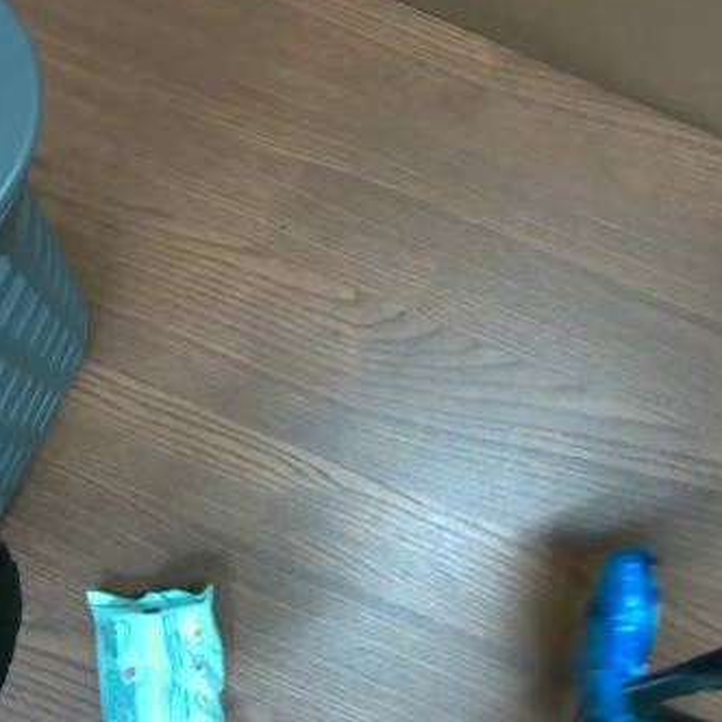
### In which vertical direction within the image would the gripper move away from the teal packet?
up

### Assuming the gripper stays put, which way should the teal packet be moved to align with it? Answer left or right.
right

